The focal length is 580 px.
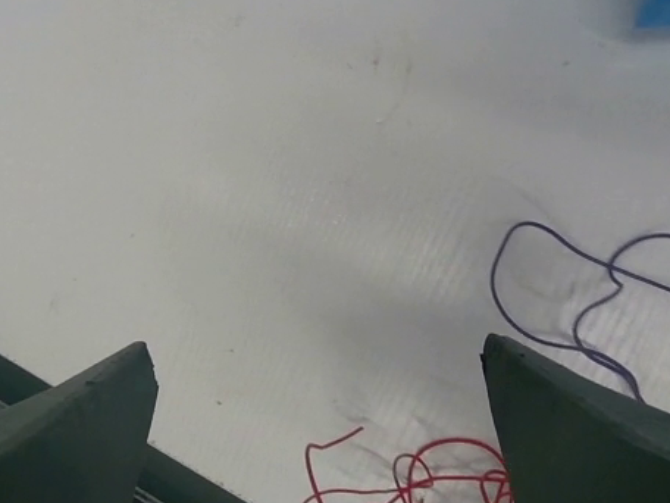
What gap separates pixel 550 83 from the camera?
0.262 metres

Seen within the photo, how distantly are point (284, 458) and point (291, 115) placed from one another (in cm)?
17.4

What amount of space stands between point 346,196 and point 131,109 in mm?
131

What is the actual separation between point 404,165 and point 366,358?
0.095m

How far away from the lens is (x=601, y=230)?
25.4 centimetres

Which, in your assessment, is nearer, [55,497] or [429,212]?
[55,497]

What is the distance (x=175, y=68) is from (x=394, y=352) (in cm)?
18.8

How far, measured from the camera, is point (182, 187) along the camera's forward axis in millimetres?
306

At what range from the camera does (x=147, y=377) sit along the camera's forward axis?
13.9cm

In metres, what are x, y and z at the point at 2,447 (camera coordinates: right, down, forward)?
(-0.048, 0.028, 0.079)

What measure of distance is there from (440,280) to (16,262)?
0.245 m

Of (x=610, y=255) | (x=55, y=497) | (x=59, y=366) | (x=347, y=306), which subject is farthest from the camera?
(x=59, y=366)

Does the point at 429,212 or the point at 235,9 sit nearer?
the point at 429,212

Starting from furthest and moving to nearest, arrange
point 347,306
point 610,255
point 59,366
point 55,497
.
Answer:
point 59,366 → point 347,306 → point 610,255 → point 55,497

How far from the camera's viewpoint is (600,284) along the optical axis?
0.833 feet

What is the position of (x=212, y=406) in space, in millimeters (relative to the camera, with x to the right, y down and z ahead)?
(-65, 82, 298)

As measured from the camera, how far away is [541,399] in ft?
0.362

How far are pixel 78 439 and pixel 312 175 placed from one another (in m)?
0.205

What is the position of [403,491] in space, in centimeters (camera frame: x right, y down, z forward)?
(3.3, 11.6, 27.2)

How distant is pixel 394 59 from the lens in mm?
280

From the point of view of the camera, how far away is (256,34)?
0.298 metres

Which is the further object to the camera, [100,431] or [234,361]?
[234,361]

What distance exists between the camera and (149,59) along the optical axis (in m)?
0.313
